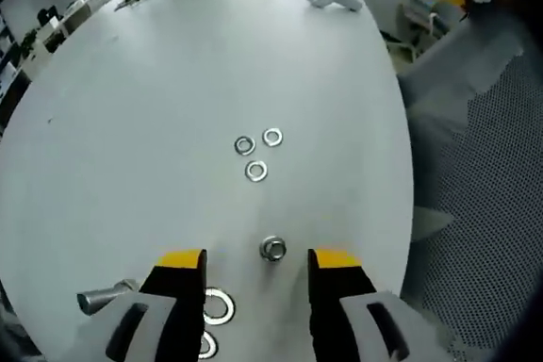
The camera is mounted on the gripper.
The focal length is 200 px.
gripper opening for the stud - 2.1 cm
viewer distance to the stud - 14.8 cm
